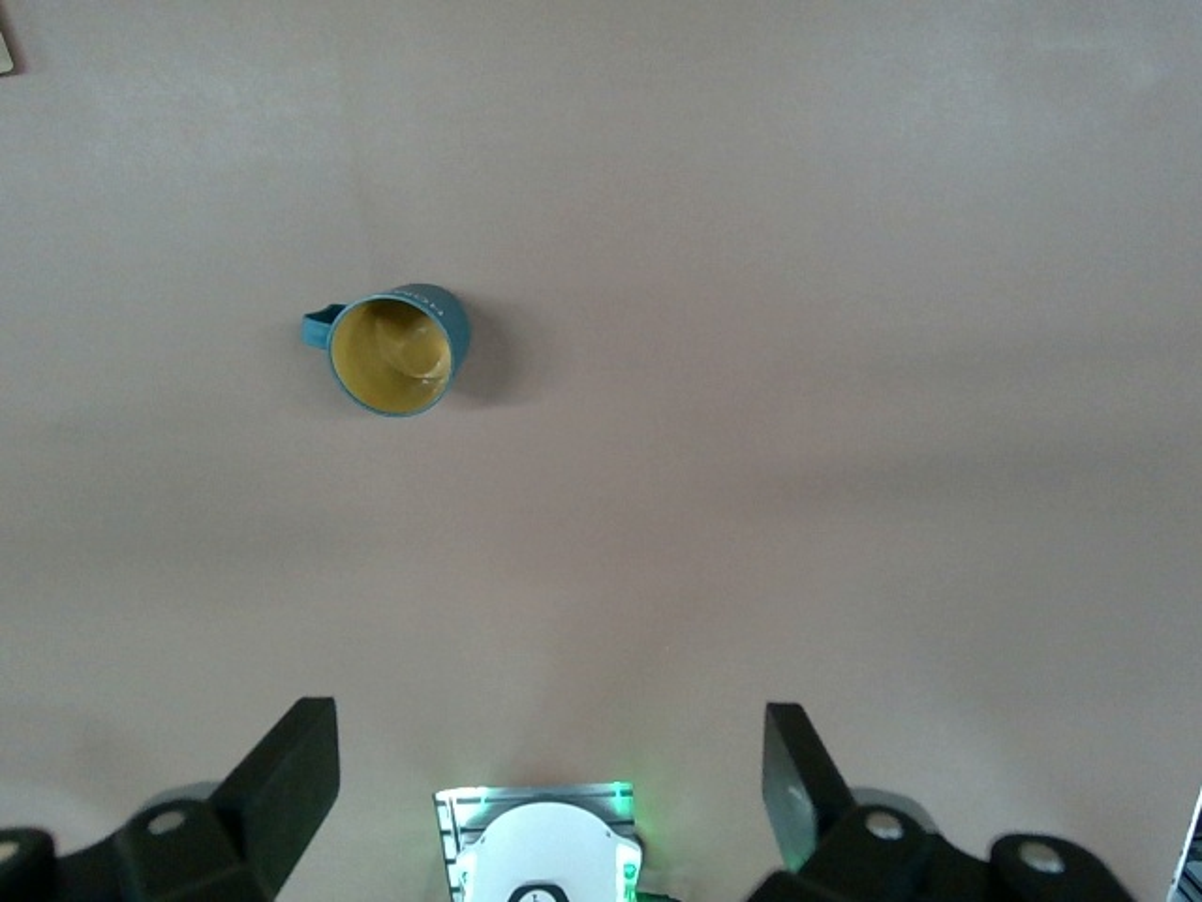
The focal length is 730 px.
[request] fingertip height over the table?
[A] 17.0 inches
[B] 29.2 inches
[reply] A
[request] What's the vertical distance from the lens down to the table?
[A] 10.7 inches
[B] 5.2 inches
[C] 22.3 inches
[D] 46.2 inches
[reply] C
